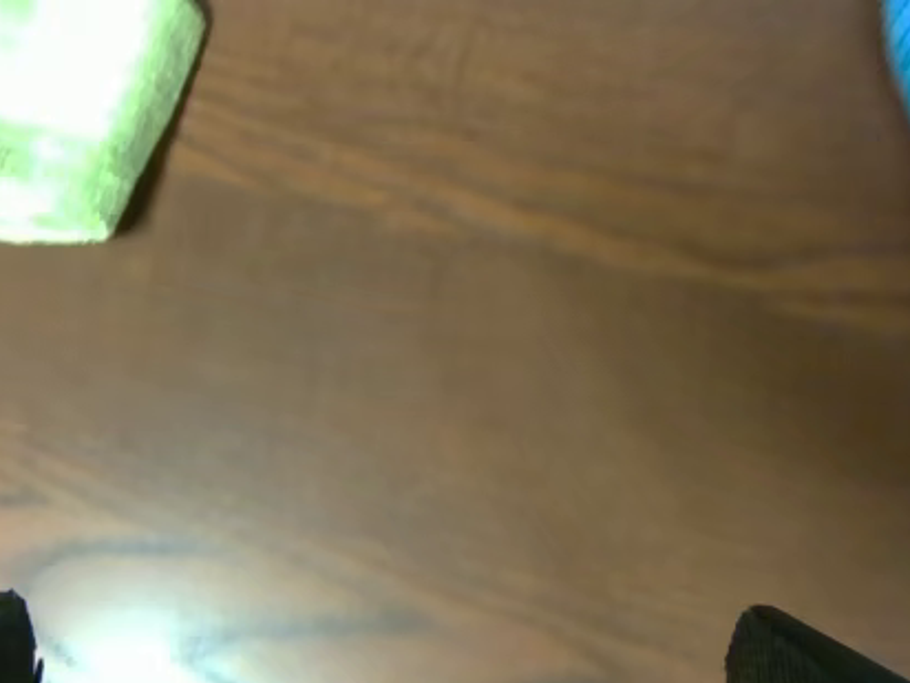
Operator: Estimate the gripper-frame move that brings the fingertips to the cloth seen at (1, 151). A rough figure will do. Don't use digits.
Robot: Left: one hundred eighty-seven millimetres; up: thirty-five millimetres; forward: two hundred ninety-six millimetres
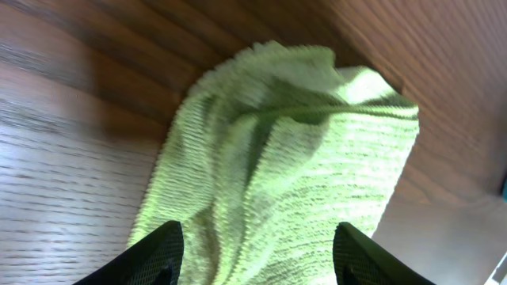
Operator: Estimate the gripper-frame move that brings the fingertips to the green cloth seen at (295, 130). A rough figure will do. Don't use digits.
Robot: Right: nineteen millimetres; up: twenty-four millimetres; forward: forty millimetres
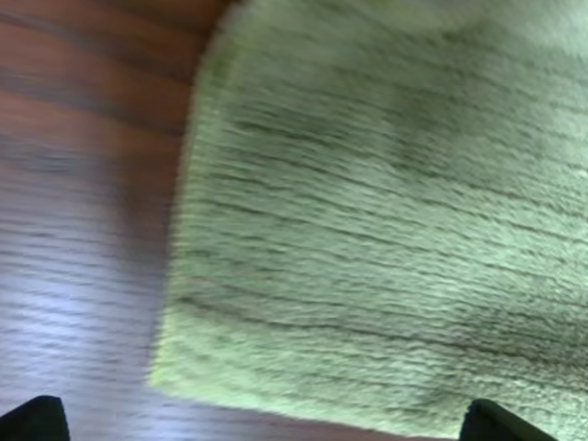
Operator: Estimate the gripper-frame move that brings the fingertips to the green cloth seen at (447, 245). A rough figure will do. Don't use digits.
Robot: Right: sixty-three millimetres; up: six millimetres; forward: seventy-one millimetres
